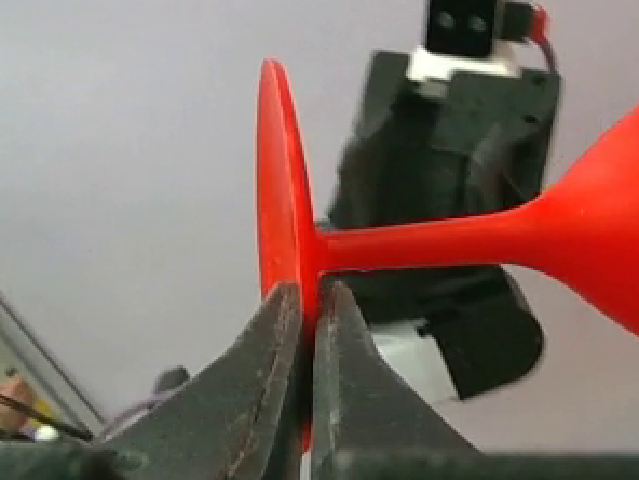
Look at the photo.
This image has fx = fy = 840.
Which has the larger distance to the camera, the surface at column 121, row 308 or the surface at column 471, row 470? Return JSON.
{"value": "surface at column 121, row 308"}

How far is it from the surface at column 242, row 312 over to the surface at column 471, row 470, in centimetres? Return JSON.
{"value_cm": 86.1}

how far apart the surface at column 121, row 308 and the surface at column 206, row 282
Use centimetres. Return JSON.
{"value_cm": 9.4}

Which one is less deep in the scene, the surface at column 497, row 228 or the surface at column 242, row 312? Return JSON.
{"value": "surface at column 497, row 228"}

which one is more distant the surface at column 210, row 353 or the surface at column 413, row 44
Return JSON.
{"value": "surface at column 210, row 353"}

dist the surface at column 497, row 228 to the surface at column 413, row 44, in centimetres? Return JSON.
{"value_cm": 64.2}

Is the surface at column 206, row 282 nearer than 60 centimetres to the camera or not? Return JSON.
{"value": false}

